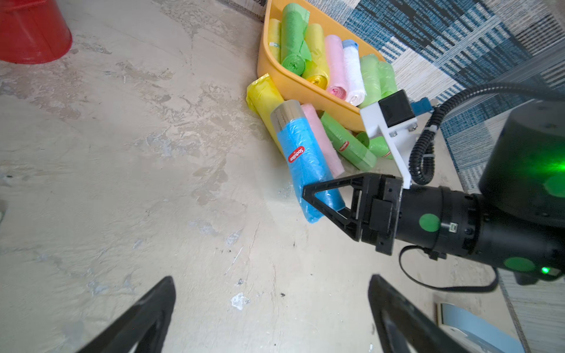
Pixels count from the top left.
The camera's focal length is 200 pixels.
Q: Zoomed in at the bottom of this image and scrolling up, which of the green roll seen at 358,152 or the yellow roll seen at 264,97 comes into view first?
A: The green roll
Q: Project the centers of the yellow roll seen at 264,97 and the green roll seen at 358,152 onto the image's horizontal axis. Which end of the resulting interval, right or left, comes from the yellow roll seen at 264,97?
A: Left
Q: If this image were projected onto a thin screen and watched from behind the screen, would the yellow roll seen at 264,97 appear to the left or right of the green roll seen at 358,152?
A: Right
